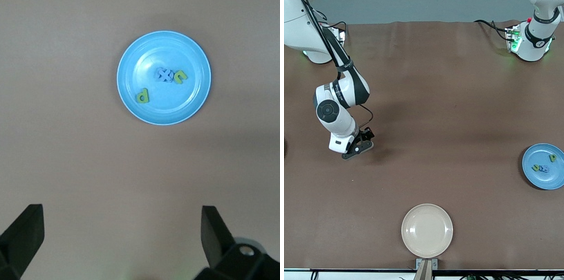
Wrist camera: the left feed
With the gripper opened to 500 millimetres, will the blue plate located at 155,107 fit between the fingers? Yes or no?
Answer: Yes
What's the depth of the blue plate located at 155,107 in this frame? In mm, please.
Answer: Approximately 601 millimetres
